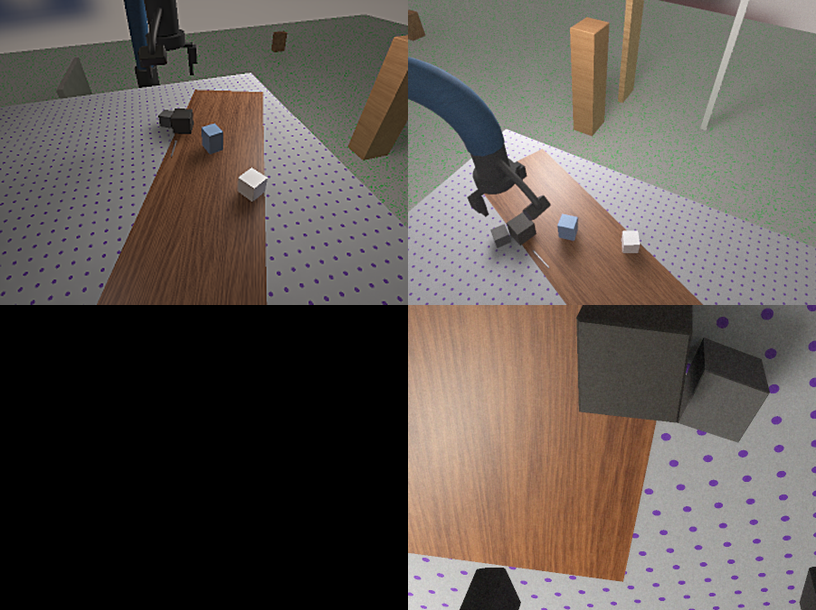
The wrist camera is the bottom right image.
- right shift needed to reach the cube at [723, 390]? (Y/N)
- Y
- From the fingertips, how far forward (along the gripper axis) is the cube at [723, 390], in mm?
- 107 millimetres
